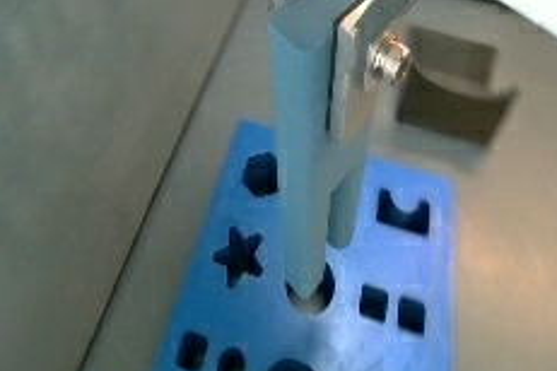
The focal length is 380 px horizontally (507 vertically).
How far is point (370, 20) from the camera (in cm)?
11.1
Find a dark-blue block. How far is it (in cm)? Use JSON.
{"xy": [374, 369], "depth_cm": 30.0}
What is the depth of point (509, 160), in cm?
45.9
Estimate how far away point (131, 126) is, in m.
0.40
